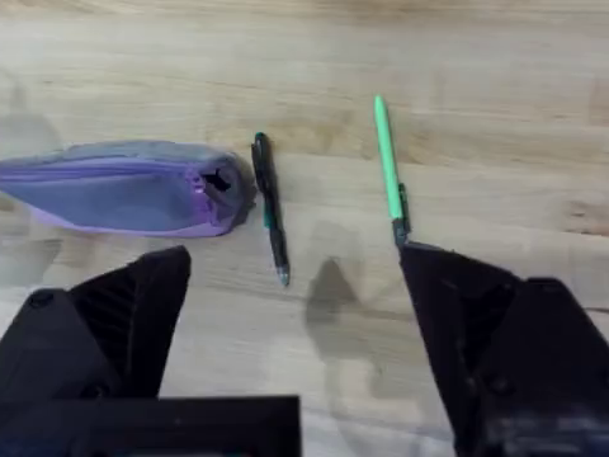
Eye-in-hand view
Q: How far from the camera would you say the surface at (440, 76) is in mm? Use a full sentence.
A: Along the camera's viewing axis, the surface at (440, 76) is 416 millimeters out.
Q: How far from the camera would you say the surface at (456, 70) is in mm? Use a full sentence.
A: The surface at (456, 70) lies at roughly 414 millimeters from the camera.
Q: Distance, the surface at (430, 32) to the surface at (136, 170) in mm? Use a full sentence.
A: A straight line from the surface at (430, 32) to the surface at (136, 170) would be 287 millimeters long.
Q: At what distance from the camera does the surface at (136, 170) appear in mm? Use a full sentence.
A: The camera sees the surface at (136, 170) at a depth of 357 millimeters.
